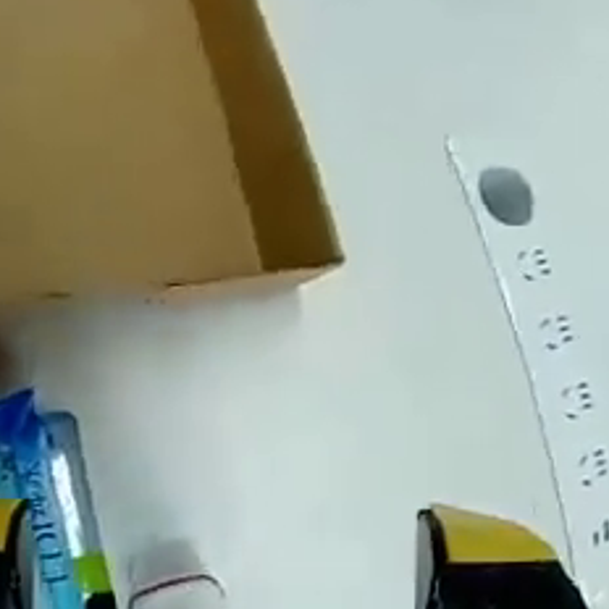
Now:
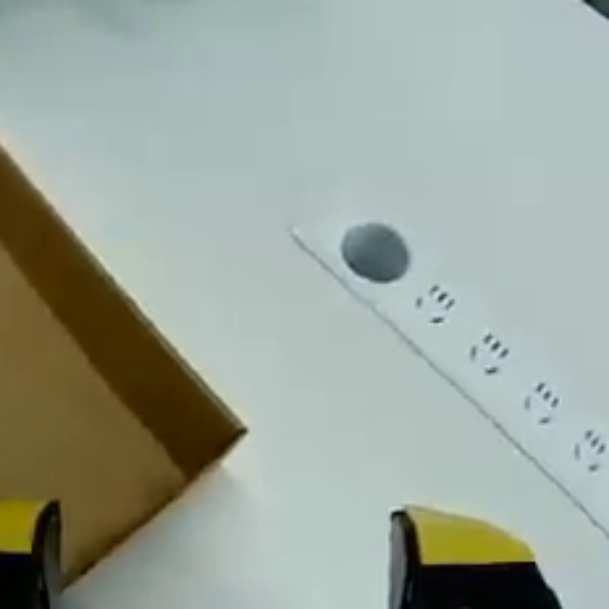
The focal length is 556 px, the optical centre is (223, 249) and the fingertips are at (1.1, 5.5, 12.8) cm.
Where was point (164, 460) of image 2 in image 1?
[252, 251]
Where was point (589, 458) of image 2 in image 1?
[589, 472]
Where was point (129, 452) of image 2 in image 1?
[230, 233]
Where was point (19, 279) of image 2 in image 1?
[202, 62]
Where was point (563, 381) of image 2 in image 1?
[601, 394]
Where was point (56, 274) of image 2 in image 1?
[238, 72]
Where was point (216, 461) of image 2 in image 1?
[298, 271]
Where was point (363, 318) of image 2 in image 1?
[471, 243]
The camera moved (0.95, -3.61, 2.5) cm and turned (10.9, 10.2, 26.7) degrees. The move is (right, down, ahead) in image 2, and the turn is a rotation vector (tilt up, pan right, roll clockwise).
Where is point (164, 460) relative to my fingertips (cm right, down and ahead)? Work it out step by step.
Same point in image 1: (252, 251)
Lens distortion: too large to triangulate
Estimated depth ≈ 22.4 cm
Right of the camera ≈ -2.5 cm
Down from the camera ≈ 9.0 cm
Offset = (right, down, depth) − fingertips = (-2.5, 9.0, 22.4) − (1.1, 5.5, 12.8) = (-3.6, 3.5, 9.6) cm
Would the fingertips close on that exact spot? no
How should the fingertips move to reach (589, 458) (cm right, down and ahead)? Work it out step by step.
Same point in image 1: (589, 472)
Lens distortion: too large to triangulate
Estimated depth ≈ 24.5 cm
Right of the camera ≈ 20.4 cm
Down from the camera ≈ 11.6 cm
Offset = (right, down, depth) − fingertips = (20.4, 11.6, 24.5) − (1.1, 5.5, 12.8) = (19.3, 6.1, 11.7) cm
Would the fingertips close on that exact spot? no
